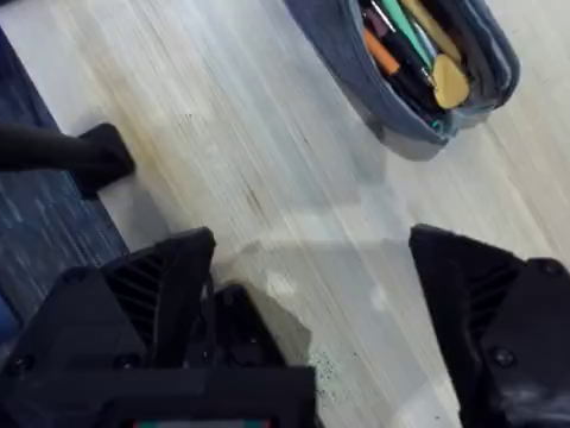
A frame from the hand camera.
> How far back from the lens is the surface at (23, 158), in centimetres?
Maybe 26.4 centimetres.
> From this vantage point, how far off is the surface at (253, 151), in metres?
Roughly 0.368 metres from the viewpoint.
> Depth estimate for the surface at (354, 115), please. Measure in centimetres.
The surface at (354, 115) sits about 36.2 centimetres away.
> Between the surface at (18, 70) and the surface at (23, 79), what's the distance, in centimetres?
Roughly 2.5 centimetres in a straight line.
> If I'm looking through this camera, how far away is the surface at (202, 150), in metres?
About 0.370 metres.
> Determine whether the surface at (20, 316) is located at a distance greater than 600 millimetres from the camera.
Yes.
